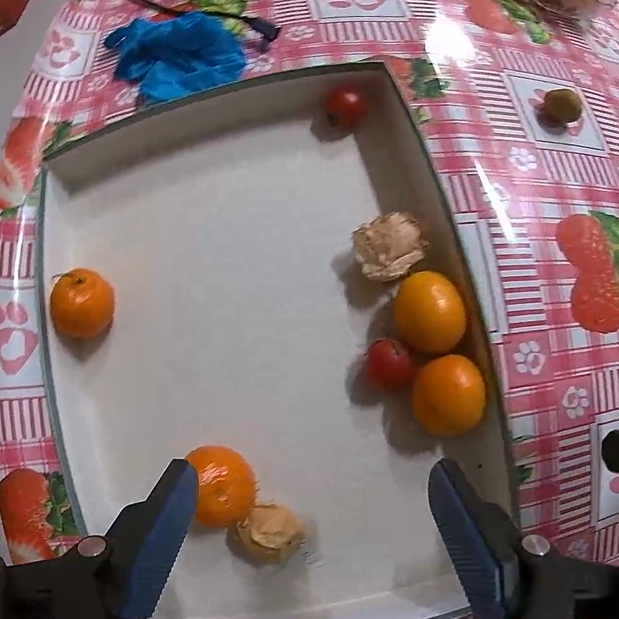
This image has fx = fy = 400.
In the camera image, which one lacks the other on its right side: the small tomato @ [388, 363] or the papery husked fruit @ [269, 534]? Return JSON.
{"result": "the small tomato"}
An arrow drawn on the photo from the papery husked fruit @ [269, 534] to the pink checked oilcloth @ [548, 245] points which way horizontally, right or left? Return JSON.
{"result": "right"}
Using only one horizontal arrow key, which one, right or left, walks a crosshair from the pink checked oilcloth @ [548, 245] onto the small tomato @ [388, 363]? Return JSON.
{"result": "left"}
